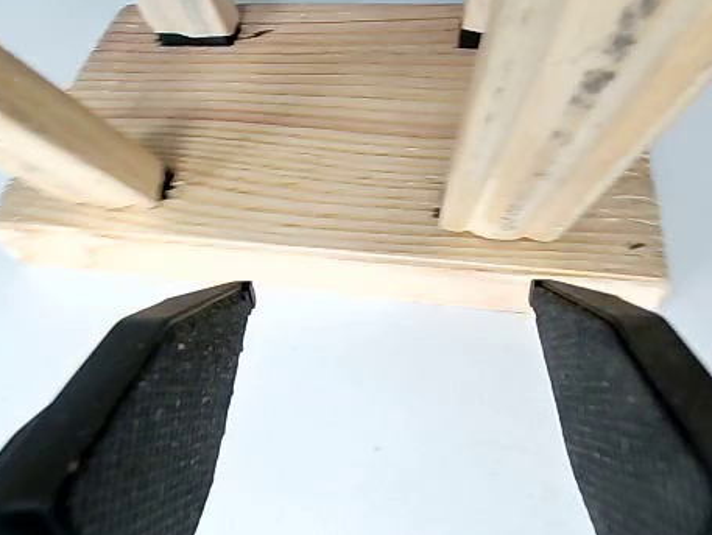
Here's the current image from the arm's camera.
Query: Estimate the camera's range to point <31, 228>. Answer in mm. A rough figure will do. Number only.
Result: 185
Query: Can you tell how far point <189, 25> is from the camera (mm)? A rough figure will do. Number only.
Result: 216
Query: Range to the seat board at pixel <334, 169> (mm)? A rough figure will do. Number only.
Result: 177
